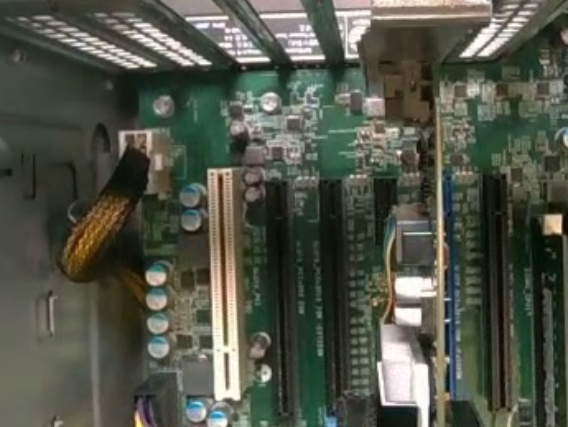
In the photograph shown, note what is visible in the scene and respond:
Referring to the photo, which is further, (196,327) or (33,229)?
(196,327)

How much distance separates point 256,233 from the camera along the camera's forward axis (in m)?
0.255

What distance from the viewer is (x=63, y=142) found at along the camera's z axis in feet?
0.706

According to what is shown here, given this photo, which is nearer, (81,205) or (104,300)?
(81,205)

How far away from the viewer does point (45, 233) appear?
0.204 m

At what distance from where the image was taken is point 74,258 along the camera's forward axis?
194mm

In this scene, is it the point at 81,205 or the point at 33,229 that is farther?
the point at 81,205

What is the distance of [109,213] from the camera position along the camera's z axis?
192 millimetres

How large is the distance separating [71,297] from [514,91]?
17.4cm

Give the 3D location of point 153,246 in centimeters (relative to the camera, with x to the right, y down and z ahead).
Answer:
(-5.0, 1.2, 26.0)

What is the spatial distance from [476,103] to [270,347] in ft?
0.404

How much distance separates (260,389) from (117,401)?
5.3 cm

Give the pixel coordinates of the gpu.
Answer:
(410, 248)

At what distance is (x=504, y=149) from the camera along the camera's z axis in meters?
0.241

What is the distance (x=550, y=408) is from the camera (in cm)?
24.3

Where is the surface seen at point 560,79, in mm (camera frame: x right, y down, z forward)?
(106, -51, 236)

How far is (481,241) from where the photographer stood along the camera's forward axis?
0.243 m

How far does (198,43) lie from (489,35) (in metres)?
0.090
